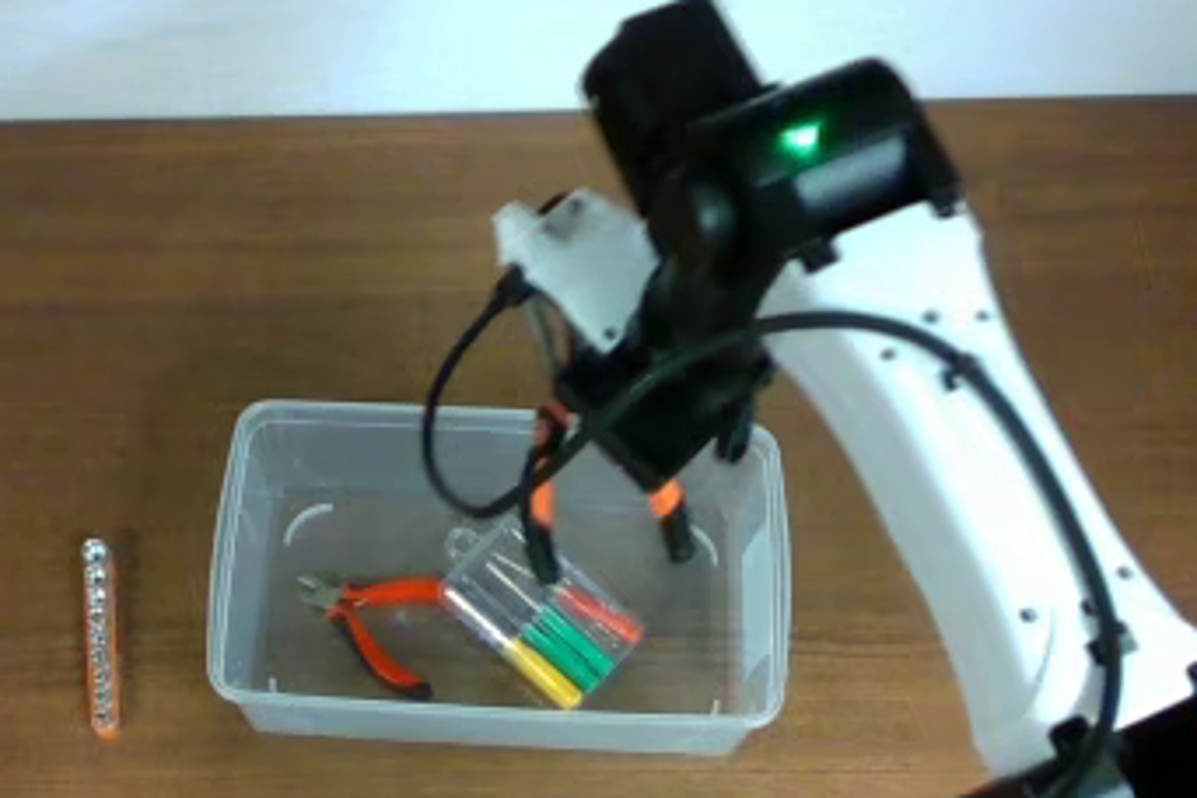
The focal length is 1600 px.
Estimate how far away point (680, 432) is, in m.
0.691
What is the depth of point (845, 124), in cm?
52.8
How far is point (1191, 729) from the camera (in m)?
0.522
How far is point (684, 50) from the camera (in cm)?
59.9
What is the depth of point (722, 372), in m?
0.650
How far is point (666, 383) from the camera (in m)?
0.671
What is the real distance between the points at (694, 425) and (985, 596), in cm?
21.8
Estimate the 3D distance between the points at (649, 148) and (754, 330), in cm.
8.1
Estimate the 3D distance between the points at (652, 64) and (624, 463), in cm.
17.2
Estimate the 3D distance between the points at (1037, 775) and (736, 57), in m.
0.293
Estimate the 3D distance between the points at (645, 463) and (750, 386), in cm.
6.4
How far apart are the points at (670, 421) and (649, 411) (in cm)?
1.0
